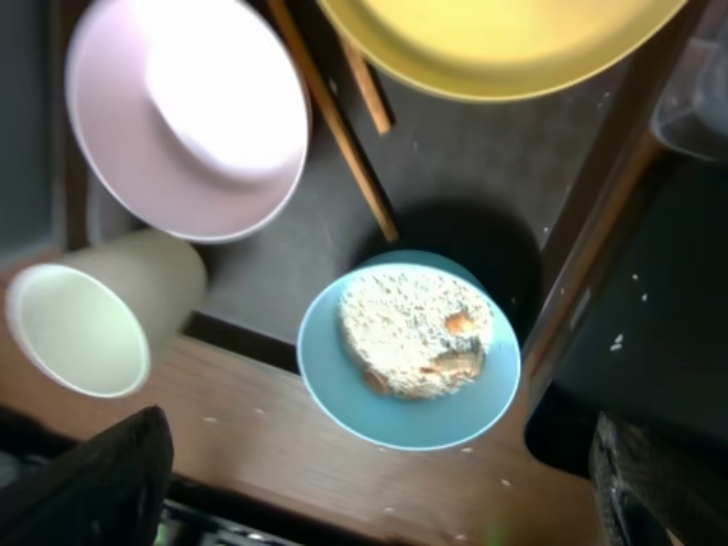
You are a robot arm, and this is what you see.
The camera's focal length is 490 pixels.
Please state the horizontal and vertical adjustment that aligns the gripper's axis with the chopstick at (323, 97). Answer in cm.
Left: 2.8 centimeters and up: 4.7 centimeters.
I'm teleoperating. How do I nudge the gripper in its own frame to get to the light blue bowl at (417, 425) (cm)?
Right: 2.5 centimeters, down: 13.4 centimeters and forward: 15.6 centimeters.
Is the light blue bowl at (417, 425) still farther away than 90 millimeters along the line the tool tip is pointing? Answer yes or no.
Yes.
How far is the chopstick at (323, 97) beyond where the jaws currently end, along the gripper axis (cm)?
About 19.6 centimeters.
